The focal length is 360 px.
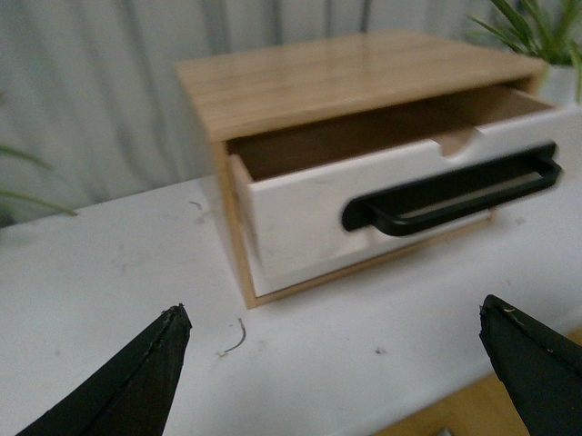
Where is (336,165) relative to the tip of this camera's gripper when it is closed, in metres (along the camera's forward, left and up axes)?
(0.133, -0.021, 0.058)

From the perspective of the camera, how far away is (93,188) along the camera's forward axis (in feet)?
1.879

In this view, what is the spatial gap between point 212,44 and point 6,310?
1.408ft

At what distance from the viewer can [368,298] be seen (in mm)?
394

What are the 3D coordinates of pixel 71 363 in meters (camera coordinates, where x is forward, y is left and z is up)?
(0.354, 0.216, -0.139)

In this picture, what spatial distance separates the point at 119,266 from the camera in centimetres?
46.5

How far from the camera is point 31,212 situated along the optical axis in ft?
1.805

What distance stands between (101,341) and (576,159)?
0.490m

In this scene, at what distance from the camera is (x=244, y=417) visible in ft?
0.992

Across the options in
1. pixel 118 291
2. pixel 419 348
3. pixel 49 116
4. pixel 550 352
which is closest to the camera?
pixel 550 352

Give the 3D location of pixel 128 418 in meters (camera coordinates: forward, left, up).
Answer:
(0.071, 0.032, -0.039)

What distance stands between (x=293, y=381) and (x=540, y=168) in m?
0.276

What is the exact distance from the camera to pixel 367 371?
0.328 metres

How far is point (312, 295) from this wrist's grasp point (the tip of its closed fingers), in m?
0.305

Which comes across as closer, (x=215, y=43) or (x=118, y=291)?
(x=118, y=291)

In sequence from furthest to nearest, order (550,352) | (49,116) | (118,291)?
1. (49,116)
2. (118,291)
3. (550,352)

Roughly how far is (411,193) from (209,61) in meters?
0.334

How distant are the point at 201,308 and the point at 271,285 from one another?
0.277 feet

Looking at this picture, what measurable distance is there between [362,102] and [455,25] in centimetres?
48.8

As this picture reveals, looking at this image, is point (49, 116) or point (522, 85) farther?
point (49, 116)

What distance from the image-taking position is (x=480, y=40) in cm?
69.3

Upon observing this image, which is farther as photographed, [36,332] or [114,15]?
[114,15]

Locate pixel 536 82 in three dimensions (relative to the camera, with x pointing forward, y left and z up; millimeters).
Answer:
(356, -244, 140)

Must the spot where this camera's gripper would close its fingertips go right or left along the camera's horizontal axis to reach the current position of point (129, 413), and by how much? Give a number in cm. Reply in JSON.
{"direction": "left", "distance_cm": 4.1}

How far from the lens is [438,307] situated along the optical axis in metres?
0.379

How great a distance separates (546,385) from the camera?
0.256ft

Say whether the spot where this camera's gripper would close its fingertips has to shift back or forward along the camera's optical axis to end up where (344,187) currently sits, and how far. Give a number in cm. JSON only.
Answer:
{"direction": "forward", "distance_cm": 14.0}
